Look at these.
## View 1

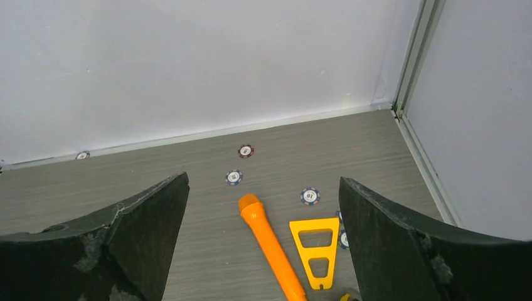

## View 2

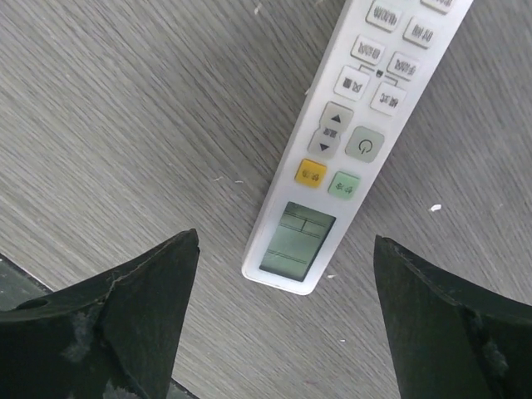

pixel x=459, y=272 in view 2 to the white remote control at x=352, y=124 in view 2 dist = 10.9 cm
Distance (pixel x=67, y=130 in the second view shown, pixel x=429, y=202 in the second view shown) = 16.3 cm
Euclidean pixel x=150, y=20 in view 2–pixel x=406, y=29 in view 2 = 9.1 cm
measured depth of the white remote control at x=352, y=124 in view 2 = 12.6 cm
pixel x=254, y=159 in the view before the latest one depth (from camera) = 66.1 cm
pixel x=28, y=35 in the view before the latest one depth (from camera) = 52.2 cm
